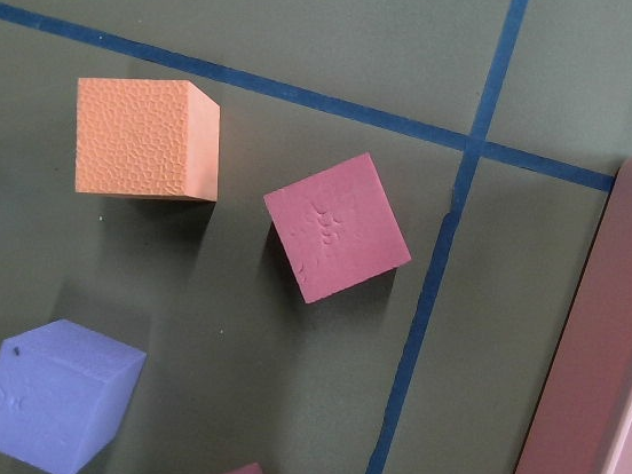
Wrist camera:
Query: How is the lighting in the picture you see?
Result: The lighting is soft and a bit dim, with gentle shadows beside the blocks.
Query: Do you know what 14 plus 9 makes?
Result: It makes 23.
Query: State how much farther from the camera pixel (230, 363) is than the crimson cube at (336, 228). (in mm) Answer in JSON.
Result: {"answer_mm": 65}
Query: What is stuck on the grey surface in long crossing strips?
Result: Blue tape
Query: What's the distance from my viewpoint to pixel (590, 92), in mm? Answer in JSON.
Result: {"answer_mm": 319}
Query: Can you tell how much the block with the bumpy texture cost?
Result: No, a photo can't show its price.
